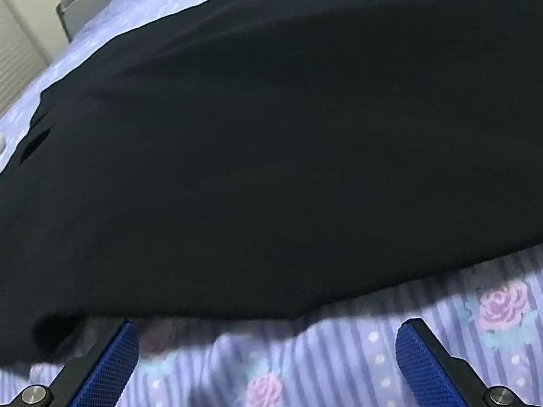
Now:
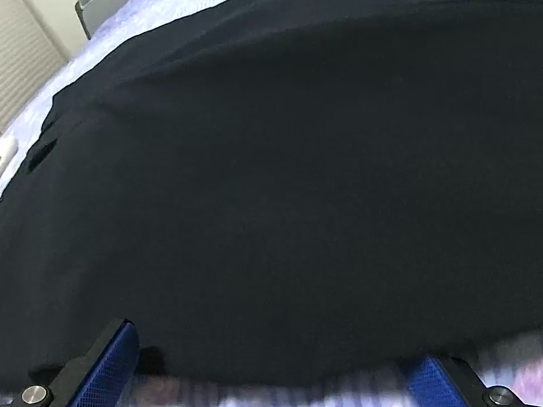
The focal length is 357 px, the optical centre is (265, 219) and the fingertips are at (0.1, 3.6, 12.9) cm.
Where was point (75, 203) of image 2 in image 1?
[69, 177]
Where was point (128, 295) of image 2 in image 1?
[125, 257]
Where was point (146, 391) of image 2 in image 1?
[144, 340]
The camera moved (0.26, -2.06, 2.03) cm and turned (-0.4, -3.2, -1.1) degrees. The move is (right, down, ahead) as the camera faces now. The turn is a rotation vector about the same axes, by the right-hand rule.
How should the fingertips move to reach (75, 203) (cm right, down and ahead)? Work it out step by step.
In image 1: (69, 177)
Lens distortion: too large to triangulate
Depth ≈ 20.3 cm
Right of the camera ≈ -12.1 cm
Down from the camera ≈ -1.0 cm
From the fingertips = (right, down, depth) − fingertips = (-12.1, -1.0, 20.3) − (0.1, 3.6, 12.9) = (-12.2, -4.6, 7.4) cm
Would closing now pinch that exact spot? no
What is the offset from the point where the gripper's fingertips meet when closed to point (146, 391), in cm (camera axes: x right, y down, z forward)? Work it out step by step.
In image 1: (144, 340)
Lens distortion: too large to triangulate
Depth ≈ 14.1 cm
Right of the camera ≈ -5.4 cm
Down from the camera ≈ 7.8 cm
From the fingertips = (right, down, depth) − fingertips = (-5.4, 7.8, 14.1) − (0.1, 3.6, 12.9) = (-5.5, 4.2, 1.2) cm
Would closing now pinch that exact spot? no
